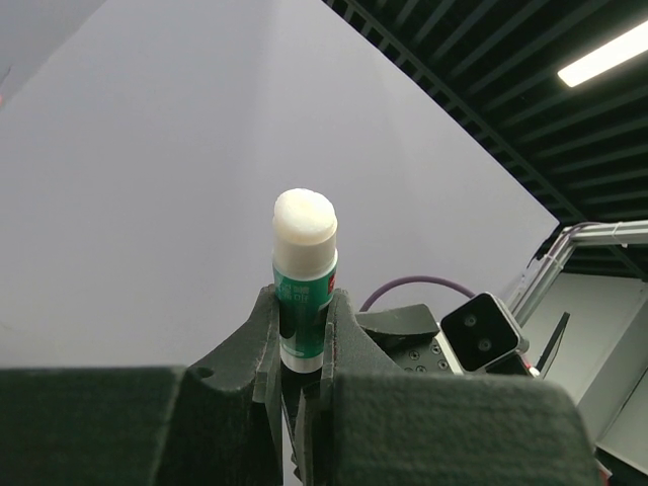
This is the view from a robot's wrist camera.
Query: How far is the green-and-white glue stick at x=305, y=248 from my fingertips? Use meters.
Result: The gap between the jaw tips and the green-and-white glue stick at x=305, y=248 is about 0.045 m.
